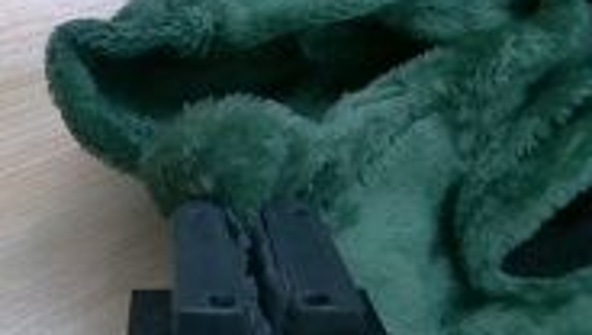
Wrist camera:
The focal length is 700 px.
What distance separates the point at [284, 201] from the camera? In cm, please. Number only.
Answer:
10.3
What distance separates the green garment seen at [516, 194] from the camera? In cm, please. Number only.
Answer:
15.9
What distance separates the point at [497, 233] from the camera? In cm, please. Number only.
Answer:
15.8
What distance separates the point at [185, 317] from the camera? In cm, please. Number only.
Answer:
7.6
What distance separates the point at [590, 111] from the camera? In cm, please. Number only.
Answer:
16.2
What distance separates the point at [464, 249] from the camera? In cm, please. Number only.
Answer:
16.1
